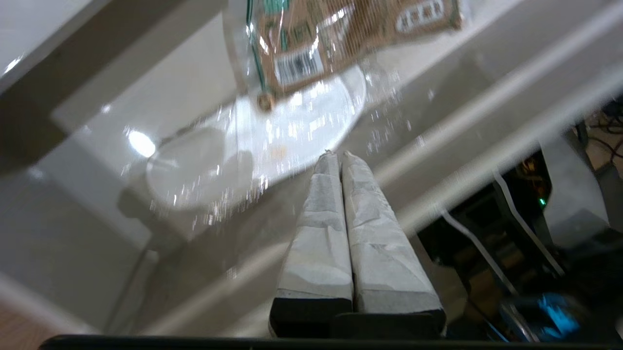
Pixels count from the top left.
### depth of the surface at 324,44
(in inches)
14.7 inches

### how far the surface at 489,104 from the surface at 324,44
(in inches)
7.6 inches

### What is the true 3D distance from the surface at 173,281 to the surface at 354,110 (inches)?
12.8 inches

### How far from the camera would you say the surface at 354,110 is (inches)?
16.6 inches

